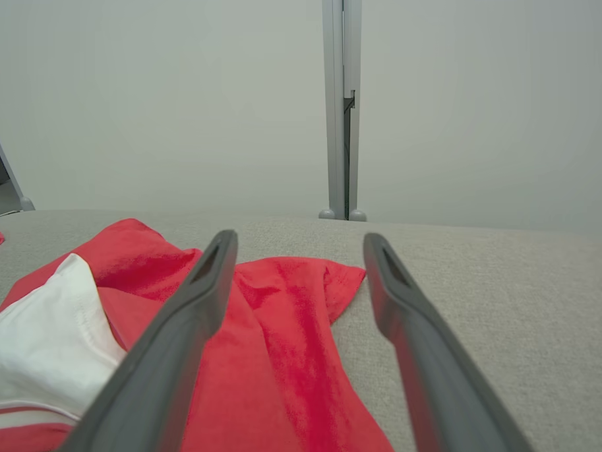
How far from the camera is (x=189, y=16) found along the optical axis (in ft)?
2.02

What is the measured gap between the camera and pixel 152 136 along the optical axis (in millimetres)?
761

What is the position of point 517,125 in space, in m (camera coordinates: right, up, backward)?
(0.387, 0.181, -0.560)

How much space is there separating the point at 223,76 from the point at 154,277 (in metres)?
0.52

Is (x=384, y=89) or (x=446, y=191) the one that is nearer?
(x=384, y=89)

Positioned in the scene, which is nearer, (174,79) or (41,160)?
(174,79)

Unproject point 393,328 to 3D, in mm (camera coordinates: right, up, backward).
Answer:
(23, -26, -80)

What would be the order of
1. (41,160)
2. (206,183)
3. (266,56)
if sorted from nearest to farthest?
(266,56) → (206,183) → (41,160)

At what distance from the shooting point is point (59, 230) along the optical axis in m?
0.47

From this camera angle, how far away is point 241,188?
0.76 metres

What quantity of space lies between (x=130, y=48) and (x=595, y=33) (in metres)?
0.85

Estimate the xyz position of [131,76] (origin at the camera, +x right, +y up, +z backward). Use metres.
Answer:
(-0.378, 0.332, -0.706)

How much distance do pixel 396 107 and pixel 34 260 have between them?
61.2 cm

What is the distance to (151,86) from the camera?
2.316ft

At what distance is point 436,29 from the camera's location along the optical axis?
52.6cm

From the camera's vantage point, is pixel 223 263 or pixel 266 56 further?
pixel 266 56

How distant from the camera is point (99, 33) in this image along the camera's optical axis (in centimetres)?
67.8

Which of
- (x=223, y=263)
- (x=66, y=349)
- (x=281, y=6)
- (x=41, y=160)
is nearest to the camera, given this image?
(x=223, y=263)

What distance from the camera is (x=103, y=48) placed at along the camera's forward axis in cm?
69.2

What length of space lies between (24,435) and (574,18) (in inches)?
31.19

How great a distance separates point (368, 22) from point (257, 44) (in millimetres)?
210

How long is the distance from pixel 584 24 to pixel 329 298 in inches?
23.48

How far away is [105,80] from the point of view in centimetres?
72.5
